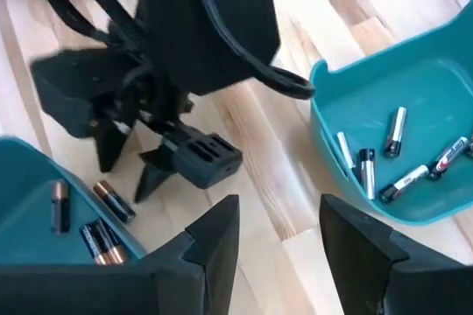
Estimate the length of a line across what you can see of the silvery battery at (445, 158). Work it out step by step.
Actual span ≈ 5.5 cm
Endpoints: (428, 178), (465, 137)
Apparent span = sqrt((465 - 428)^2 + (178 - 137)^2) = 55 px
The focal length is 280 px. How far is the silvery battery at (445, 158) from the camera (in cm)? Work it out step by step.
Distance from the camera = focal length * actual span / apparent span = 280 * 5.5 / 55 = 28.0 cm
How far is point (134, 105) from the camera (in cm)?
19.9
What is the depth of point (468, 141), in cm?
27.6
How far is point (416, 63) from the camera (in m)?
0.295
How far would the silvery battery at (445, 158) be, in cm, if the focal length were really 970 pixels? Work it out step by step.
Distance from the camera = focal length * actual span / apparent span = 970 * 5.5 / 55 = 97.0 cm
